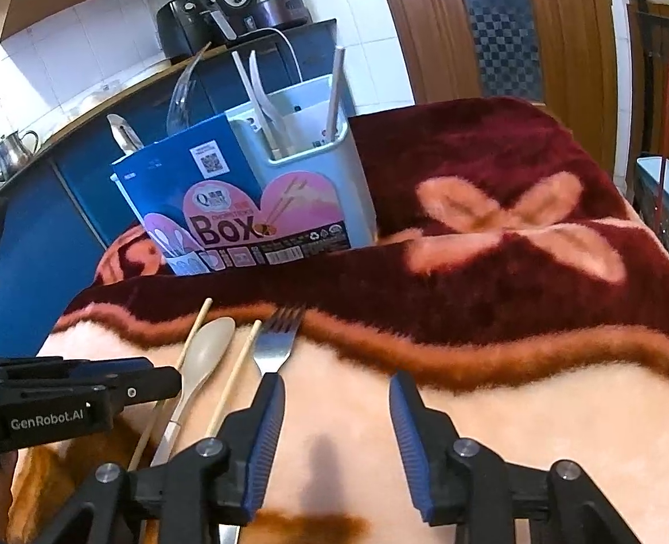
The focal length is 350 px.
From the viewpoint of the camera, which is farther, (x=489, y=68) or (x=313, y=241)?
(x=489, y=68)

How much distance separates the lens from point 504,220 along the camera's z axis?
0.802ft

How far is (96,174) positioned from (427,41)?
4.055ft

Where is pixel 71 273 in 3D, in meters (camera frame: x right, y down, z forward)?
(-0.582, -0.006, 0.621)

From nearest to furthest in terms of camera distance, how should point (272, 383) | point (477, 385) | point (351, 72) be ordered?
point (272, 383) → point (477, 385) → point (351, 72)

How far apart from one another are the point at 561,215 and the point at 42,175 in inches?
33.73

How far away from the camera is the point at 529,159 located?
0.882 feet

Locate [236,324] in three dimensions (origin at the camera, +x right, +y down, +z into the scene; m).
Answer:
(-0.063, 0.033, 0.219)

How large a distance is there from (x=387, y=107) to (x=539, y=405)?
5.164 feet

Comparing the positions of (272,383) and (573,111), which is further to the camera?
(573,111)

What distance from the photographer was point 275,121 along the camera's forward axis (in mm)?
245

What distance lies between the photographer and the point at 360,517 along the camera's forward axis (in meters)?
0.112

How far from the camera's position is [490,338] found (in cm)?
15.7

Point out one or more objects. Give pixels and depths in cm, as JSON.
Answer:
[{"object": "box", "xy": [242, 198], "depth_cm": 22.1}, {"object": "fork", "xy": [277, 348], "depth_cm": 19.0}]

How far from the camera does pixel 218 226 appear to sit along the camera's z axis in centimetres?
24.2

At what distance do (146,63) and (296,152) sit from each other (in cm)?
134.9

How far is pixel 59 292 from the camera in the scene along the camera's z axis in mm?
598

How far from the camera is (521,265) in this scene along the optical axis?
18.4 cm
